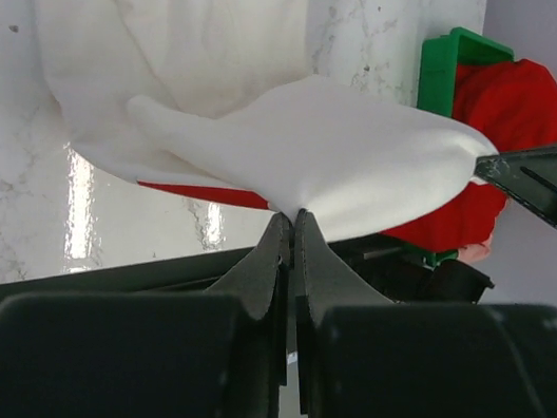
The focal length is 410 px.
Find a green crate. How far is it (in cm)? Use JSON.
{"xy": [463, 46], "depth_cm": 65.1}
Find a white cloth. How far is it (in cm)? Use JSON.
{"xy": [172, 16], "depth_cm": 35.9}
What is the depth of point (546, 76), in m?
0.66
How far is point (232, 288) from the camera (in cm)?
8.0
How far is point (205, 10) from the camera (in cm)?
38.1
